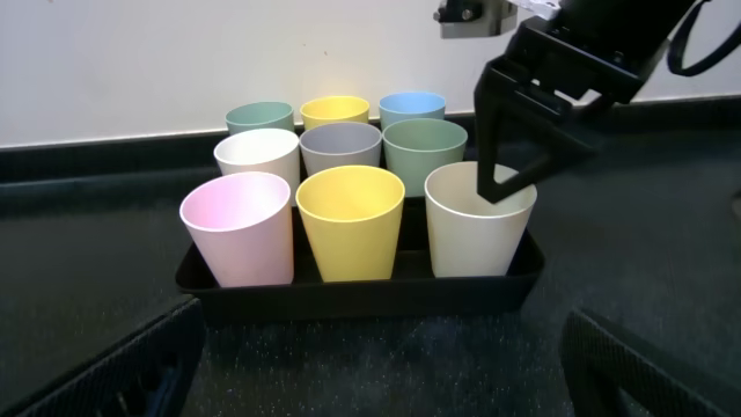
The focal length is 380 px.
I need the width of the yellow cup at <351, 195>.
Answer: 2.5 inches
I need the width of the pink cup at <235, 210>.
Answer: 2.6 inches
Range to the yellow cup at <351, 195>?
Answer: 11.6 inches
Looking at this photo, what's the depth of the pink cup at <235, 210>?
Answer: 11.4 inches
